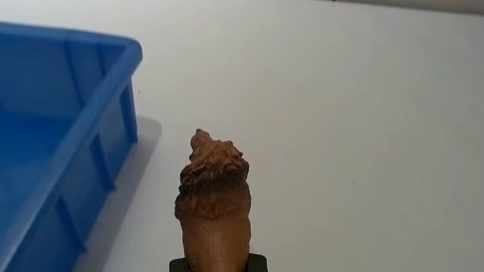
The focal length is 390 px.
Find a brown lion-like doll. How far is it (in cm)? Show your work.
Position in the image: (213, 219)
Opposite edges: (182, 240), (250, 240)
Apparent size = 250 - 182 = 68 px
Actual size: about 2.8 cm
Depth = focal length * actual size / apparent size = 390 * 2.8 / 68 = 16.1 cm
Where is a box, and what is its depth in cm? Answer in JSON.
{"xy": [104, 110], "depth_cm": 20.8}
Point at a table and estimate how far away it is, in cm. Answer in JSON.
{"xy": [367, 130], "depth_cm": 30.3}
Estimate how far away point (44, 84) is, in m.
0.282
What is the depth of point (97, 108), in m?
0.205
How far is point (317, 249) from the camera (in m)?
0.233
